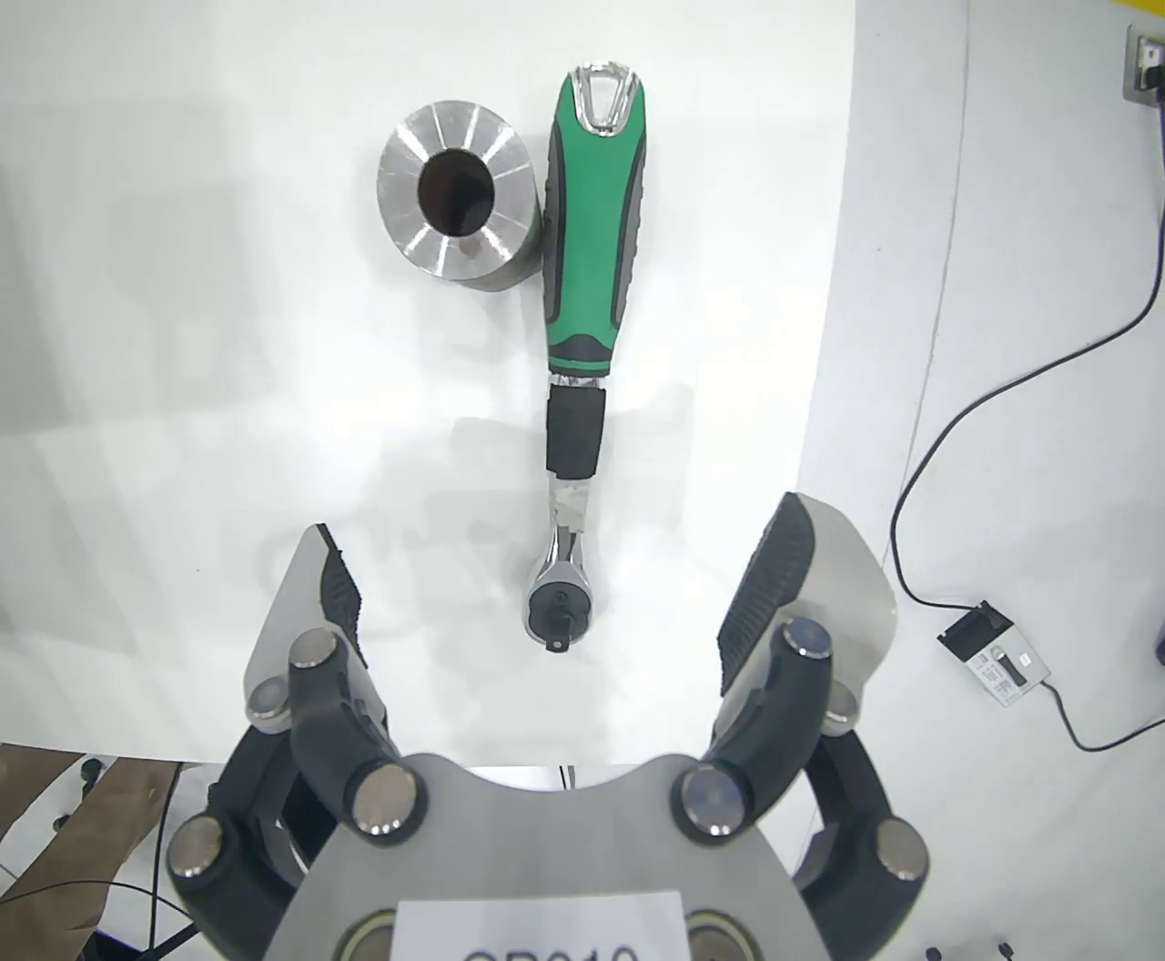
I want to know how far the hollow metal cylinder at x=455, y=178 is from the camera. 11.6 cm.
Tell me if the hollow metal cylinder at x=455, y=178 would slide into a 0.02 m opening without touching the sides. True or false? False.
